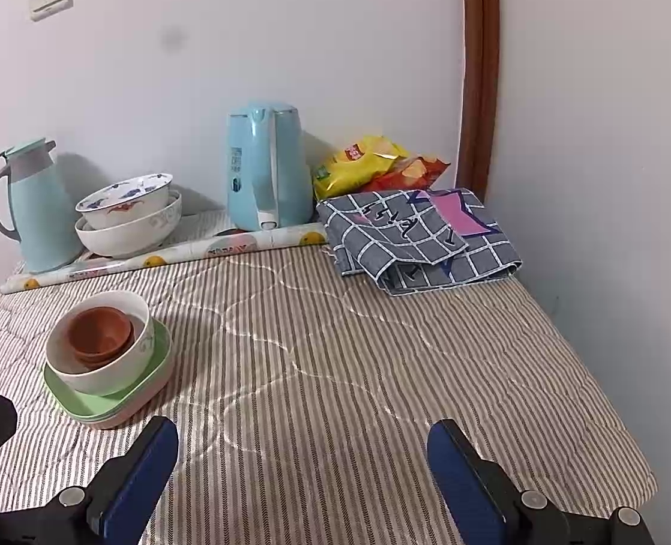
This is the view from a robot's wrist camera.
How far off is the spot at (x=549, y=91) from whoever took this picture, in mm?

approx. 503 mm

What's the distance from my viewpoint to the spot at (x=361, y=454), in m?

approx. 0.292 m

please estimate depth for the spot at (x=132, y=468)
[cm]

approx. 7.5 cm

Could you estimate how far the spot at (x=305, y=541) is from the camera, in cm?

approx. 22.4 cm

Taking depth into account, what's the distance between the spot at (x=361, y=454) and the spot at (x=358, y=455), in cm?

approx. 0.3 cm

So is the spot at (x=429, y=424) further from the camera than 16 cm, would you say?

yes

